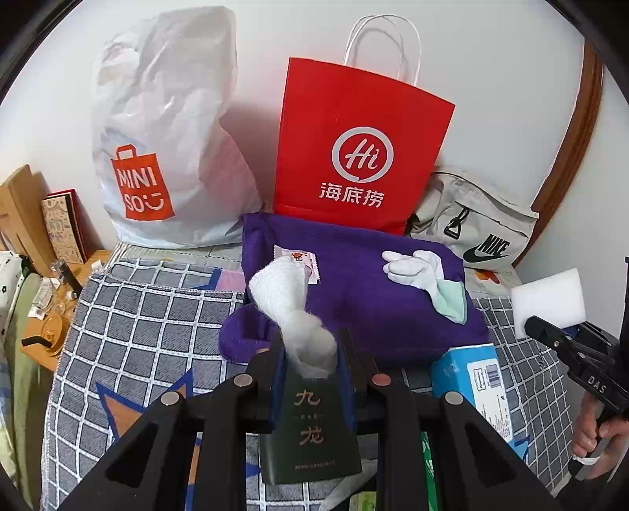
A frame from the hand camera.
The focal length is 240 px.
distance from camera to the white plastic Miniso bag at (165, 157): 19.4cm
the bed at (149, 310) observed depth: 25.7cm
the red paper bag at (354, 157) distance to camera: 29.3cm
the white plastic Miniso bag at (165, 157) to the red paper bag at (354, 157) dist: 23.2cm
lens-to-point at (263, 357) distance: 9.0cm
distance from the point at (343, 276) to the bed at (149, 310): 27.1cm
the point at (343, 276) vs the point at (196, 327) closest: the point at (196, 327)
